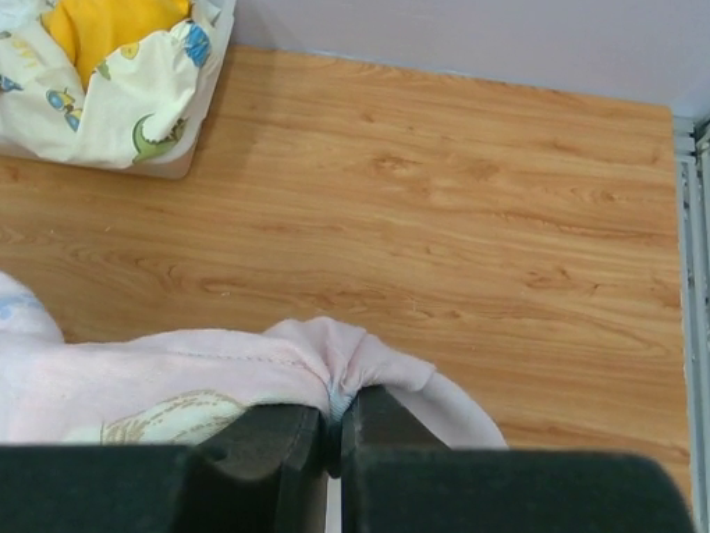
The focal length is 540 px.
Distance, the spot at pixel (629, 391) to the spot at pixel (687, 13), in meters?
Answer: 0.417 m.
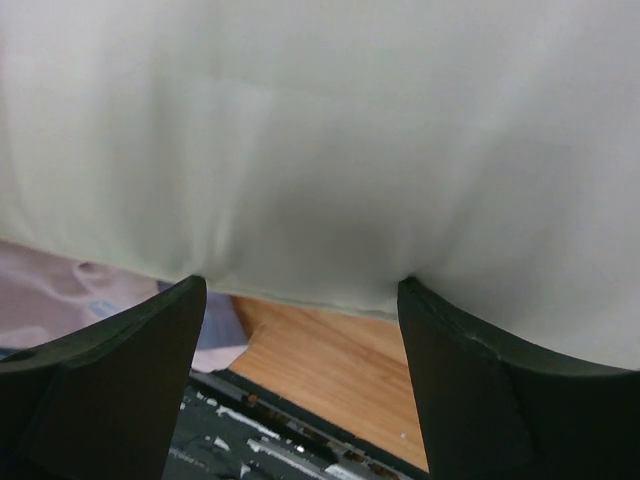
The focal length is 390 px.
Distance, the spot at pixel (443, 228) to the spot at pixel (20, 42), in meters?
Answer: 0.170 m.
